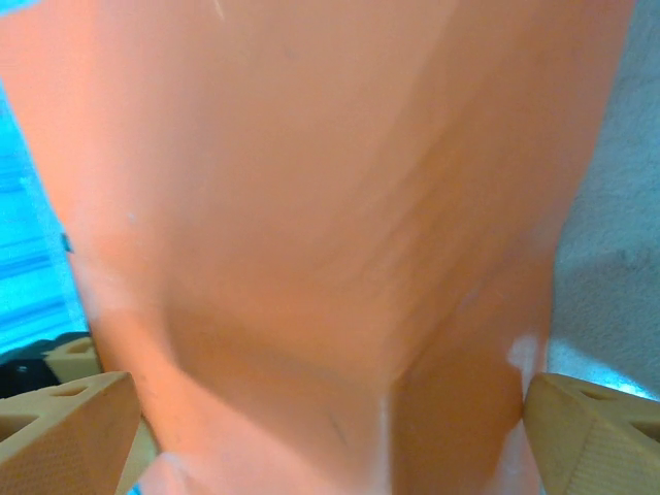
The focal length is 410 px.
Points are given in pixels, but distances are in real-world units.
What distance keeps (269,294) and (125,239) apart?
0.183 feet

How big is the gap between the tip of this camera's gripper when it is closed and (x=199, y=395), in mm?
33

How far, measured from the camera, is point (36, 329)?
593mm

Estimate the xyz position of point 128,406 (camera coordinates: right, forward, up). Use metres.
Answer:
(-0.045, 0.092, -0.037)

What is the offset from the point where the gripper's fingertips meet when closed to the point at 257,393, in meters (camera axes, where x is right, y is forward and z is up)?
(-0.015, -0.014, 0.005)

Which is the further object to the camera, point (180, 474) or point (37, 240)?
point (37, 240)

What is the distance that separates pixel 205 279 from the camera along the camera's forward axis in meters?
0.080

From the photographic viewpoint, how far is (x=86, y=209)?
11.6 cm

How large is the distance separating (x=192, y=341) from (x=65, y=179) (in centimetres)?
6.8

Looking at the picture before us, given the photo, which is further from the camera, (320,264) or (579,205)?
(579,205)

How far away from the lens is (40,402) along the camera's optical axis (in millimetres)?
76

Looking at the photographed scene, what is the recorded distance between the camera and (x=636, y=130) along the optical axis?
8.0 centimetres

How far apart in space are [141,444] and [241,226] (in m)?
0.115

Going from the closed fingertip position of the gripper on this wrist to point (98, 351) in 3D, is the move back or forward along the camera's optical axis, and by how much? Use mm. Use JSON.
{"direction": "forward", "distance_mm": 65}

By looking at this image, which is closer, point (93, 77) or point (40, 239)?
point (93, 77)

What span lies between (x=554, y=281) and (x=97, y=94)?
0.117 metres

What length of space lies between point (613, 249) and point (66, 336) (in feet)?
0.740

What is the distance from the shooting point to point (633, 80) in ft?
0.257

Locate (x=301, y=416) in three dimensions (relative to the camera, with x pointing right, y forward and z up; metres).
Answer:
(-0.005, 0.071, -0.030)

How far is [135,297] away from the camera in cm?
11.1

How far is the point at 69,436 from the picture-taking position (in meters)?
0.072

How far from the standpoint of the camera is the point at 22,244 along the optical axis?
567 millimetres

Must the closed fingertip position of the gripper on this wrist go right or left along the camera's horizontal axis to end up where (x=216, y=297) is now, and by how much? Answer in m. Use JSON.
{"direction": "left", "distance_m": 0.022}

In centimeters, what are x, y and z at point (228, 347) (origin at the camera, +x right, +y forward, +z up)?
(-2.0, 8.1, -2.0)

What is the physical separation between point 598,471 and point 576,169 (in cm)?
5.7

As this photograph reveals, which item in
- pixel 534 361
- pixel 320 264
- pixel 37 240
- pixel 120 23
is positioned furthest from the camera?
pixel 37 240

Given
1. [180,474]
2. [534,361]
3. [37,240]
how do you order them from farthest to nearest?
[37,240], [180,474], [534,361]
